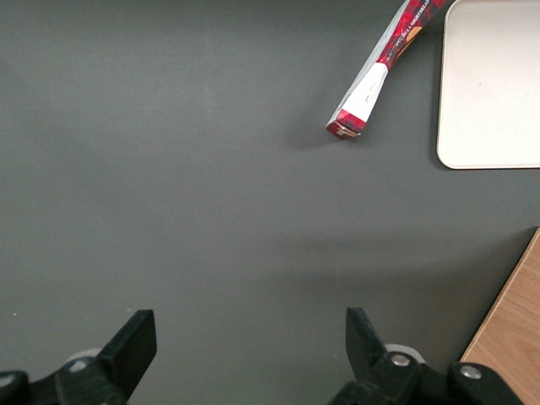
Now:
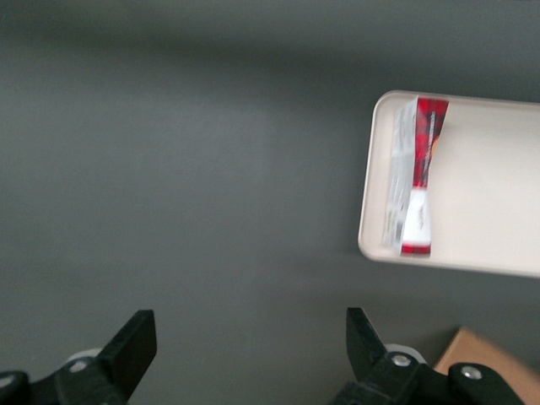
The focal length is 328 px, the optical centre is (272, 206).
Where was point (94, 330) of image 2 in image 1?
[186, 275]
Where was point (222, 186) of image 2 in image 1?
[299, 116]
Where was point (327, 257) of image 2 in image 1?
[408, 176]
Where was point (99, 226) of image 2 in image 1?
[179, 172]
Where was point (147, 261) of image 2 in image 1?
[231, 202]
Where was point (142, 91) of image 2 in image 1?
[207, 27]
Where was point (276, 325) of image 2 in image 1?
[364, 247]
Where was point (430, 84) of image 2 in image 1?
out of view
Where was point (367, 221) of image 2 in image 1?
[445, 135]
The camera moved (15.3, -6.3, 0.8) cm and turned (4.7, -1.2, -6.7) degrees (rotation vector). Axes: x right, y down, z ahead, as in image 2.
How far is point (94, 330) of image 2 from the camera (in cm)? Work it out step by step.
Match in image 1: (186, 275)
Lens distortion: small
Corrected for the turn = (186, 275) rotated by (-4.7, 1.2, 6.7) degrees = (183, 293)
Shift in x = 183 − 94 = 89 px
Pixels from centre = 183 − 272 = -89 px
Depth = (focal length × move right − pixels from centre × move ahead) / shift = (328 × 15.3 − (-89) × 0.8) / 89 = (5018.4 − (-71.2)) / 89 = 5089.6 / 89 = 57.2 cm
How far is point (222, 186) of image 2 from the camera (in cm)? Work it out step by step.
Match in image 1: (299, 116)
Lens distortion: small
Corrected for the turn = (299, 116) rotated by (-4.7, 1.2, 6.7) degrees = (314, 148)
Shift in x = 314 − 222 = 92 px
Pixels from centre = 314 − 272 = 42 px
Depth = (focal length × move right − pixels from centre × move ahead) / shift = (328 × 15.3 − 42 × 0.8) / 92 = (5018.4 − 33.6) / 92 = 4984.8 / 92 = 54.2 cm
